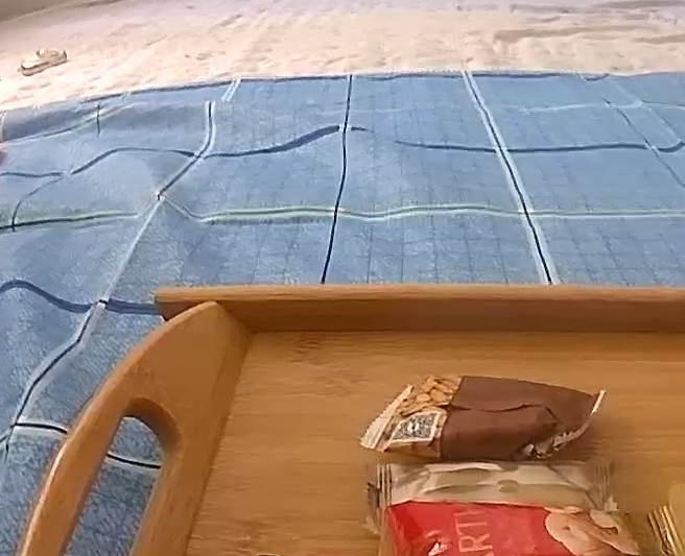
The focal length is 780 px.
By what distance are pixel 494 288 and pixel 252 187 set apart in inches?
8.25

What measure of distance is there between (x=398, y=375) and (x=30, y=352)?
0.163 metres

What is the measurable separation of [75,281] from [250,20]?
0.742 m

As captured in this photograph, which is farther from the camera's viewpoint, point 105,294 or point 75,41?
point 75,41

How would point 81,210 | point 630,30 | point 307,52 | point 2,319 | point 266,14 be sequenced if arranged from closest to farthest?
point 2,319 < point 81,210 < point 307,52 < point 630,30 < point 266,14

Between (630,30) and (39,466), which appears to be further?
(630,30)

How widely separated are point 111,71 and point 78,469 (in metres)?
0.721

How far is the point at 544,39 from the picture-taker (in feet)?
2.787

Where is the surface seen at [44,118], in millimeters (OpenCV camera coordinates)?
(-264, -145, 644)

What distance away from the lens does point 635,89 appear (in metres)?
0.629

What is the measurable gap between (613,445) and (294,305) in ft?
0.447

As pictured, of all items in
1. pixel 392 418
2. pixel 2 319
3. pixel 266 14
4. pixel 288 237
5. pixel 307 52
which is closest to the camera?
pixel 392 418

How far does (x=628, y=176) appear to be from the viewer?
1.526 ft

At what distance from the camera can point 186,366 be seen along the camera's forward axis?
0.905ft

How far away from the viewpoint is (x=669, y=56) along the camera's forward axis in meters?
0.786

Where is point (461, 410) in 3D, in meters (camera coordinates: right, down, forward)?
(0.037, 0.041, 0.240)

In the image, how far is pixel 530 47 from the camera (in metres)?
0.811

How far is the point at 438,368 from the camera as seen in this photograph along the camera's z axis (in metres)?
0.289

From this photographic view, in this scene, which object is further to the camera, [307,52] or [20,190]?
[307,52]

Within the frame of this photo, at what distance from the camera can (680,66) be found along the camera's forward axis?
75.2 cm

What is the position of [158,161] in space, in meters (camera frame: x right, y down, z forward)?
(-0.126, -0.081, 0.518)

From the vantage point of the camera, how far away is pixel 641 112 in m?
0.574

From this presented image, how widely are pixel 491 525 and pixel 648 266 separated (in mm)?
231
